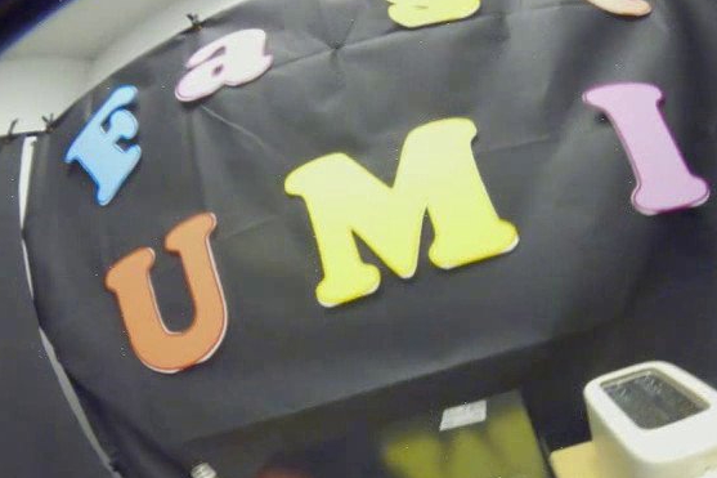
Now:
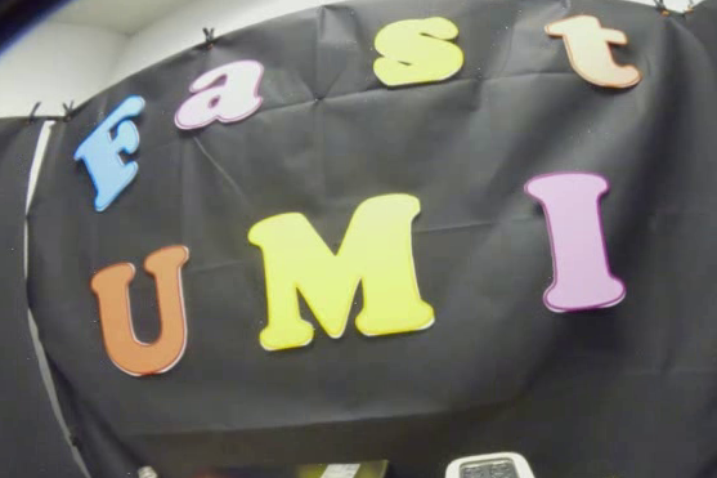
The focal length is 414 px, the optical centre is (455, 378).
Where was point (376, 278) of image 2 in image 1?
[444, 204]
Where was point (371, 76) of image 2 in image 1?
[388, 21]
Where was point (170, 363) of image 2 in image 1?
[212, 348]
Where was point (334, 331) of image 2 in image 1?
[404, 270]
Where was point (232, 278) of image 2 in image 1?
[273, 235]
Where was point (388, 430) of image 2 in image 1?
[487, 373]
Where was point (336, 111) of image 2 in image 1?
[358, 56]
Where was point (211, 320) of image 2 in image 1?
[254, 287]
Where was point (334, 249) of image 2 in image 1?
[388, 182]
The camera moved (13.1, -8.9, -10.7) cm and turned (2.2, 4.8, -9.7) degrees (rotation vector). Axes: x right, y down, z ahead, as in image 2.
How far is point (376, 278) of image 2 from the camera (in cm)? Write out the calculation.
In image 1: (444, 204)
Lens distortion: too large to triangulate
Depth by eye ≈ 75.2 cm
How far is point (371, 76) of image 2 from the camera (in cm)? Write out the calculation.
In image 1: (388, 21)
Lens distortion: too large to triangulate
Depth by eye ≈ 63.1 cm
